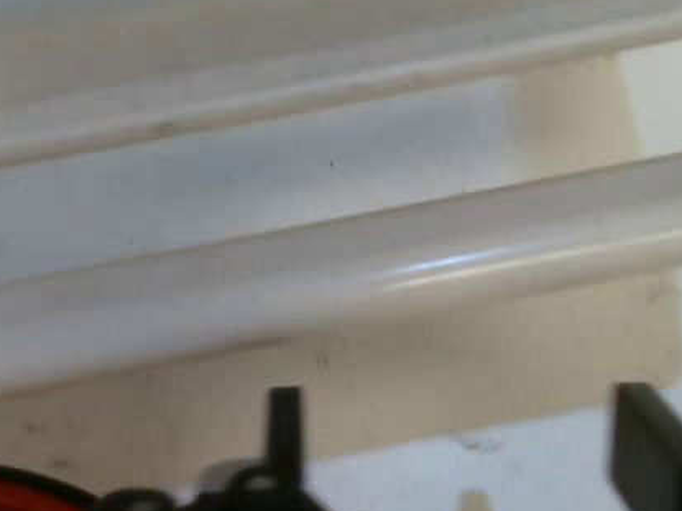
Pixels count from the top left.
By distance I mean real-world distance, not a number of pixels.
Between pixel (45, 43) and pixel (538, 501), the distance is 223 mm.
Of pixel (538, 501) and pixel (265, 332), the one farther from the camera is pixel (538, 501).
The distance of pixel (347, 133) from pixel (495, 281) is about 147 mm.
For pixel (45, 43) versus pixel (495, 281), closer to the camera is pixel (495, 281).
The depth of pixel (165, 462) is 311 mm.
The camera depth at pixel (459, 135) is 332 mm.
The z-distance from the camera to pixel (347, 133) is 330 mm.
